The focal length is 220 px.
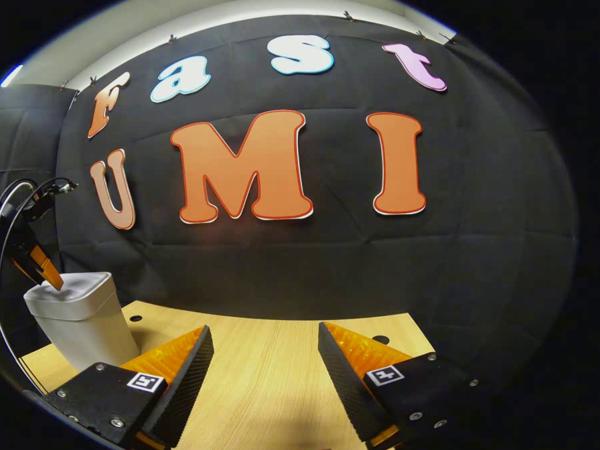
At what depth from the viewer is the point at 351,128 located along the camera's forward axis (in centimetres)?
47.5

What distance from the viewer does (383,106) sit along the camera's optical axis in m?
0.46

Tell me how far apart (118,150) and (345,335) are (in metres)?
0.75

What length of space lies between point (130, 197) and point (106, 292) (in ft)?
1.27

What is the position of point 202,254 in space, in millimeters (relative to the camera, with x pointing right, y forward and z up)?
(-284, 572, -97)

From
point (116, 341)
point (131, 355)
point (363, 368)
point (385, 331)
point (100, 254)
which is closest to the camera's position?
point (363, 368)

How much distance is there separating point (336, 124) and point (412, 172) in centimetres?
23.6

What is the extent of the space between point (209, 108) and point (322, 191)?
0.41 metres

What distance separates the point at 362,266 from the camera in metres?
0.56

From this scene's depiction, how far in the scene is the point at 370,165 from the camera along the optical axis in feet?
1.62

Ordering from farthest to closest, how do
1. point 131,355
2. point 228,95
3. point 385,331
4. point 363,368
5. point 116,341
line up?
point 385,331 → point 228,95 → point 131,355 → point 116,341 → point 363,368

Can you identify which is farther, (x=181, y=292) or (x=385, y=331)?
(x=181, y=292)

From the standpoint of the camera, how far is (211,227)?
549 mm

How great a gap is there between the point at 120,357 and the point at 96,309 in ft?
0.50

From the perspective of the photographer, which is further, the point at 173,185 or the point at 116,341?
the point at 173,185

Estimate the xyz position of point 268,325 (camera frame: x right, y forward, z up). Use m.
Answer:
(-0.085, 0.599, -0.358)

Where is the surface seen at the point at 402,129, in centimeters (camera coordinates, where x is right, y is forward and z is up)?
(28.4, 46.5, 28.1)

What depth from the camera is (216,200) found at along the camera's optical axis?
1.726ft

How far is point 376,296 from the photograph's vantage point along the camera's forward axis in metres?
0.59

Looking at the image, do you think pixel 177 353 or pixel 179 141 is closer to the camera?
pixel 177 353

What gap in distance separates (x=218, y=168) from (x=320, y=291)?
1.565 feet

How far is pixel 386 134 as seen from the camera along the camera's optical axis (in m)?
0.47

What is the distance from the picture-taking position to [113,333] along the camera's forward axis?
0.26 metres
